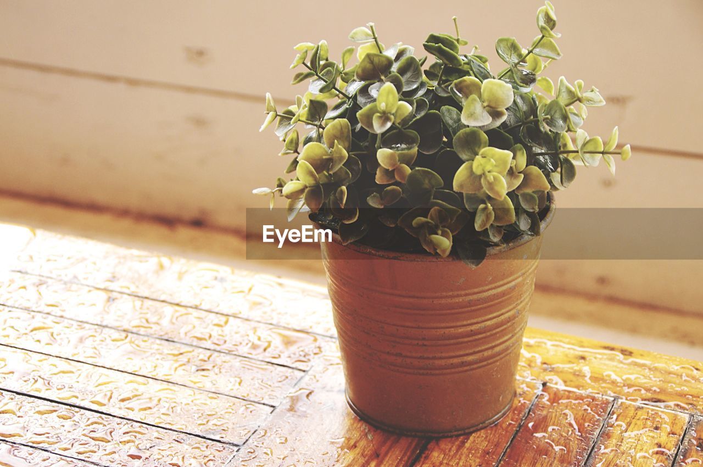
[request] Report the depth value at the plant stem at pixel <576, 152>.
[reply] 61.5 cm
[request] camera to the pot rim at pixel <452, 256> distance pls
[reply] 60.8 cm
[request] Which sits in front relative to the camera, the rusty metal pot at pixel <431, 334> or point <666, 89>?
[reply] the rusty metal pot at pixel <431, 334>
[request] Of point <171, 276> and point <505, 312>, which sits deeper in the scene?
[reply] point <171, 276>
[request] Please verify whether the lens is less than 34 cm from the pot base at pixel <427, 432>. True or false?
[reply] false
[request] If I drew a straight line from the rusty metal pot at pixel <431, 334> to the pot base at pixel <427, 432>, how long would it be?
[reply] 6.6 cm
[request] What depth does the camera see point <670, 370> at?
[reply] 71.4 cm
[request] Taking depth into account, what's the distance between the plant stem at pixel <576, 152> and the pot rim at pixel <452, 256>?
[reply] 8.7 cm
